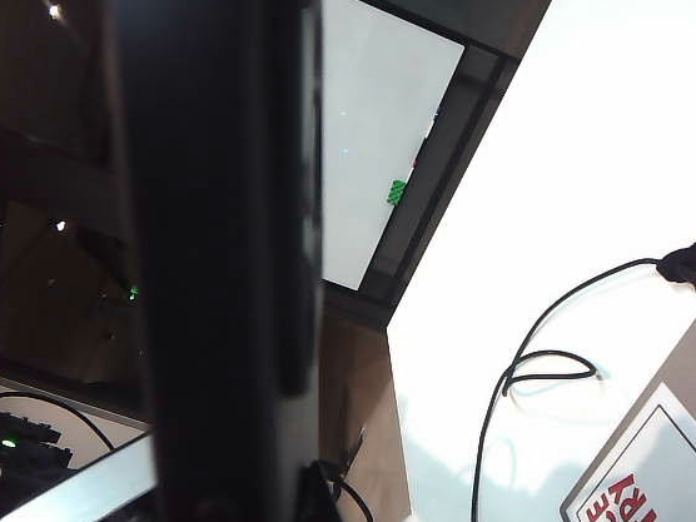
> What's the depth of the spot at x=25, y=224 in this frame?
3.14 metres
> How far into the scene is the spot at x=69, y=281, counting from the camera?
3.29 metres
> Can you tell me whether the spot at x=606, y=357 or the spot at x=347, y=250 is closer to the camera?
the spot at x=606, y=357
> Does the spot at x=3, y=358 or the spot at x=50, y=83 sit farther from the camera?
the spot at x=3, y=358
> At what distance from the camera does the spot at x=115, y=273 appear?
3.28 metres
